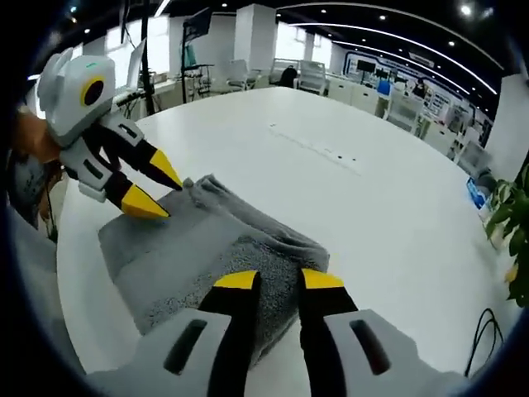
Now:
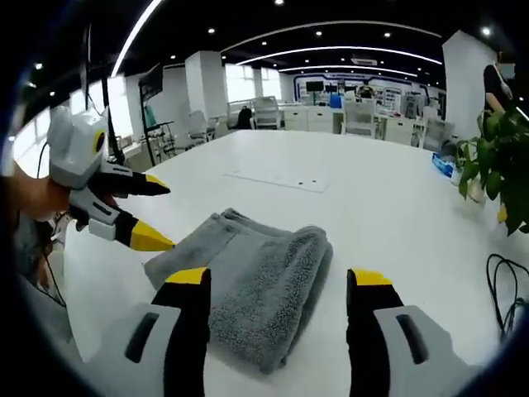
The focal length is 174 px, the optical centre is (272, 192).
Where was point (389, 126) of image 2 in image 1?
[431, 131]
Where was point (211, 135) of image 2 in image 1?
[250, 85]
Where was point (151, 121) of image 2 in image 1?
[191, 60]
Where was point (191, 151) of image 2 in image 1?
[225, 96]
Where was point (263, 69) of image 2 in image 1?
[316, 36]
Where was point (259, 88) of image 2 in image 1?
[308, 53]
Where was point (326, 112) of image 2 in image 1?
[372, 95]
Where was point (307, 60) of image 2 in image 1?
[363, 40]
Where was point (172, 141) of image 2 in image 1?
[208, 83]
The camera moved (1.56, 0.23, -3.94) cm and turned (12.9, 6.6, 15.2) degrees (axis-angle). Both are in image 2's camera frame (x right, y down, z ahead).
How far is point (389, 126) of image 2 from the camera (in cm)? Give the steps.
In image 1: (431, 131)
Lens distortion: too large to triangulate
Depth by eye ≈ 201.7 cm
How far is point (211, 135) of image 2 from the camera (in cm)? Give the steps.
In image 1: (250, 85)
Lens distortion: too large to triangulate
Depth by eye ≈ 361.0 cm
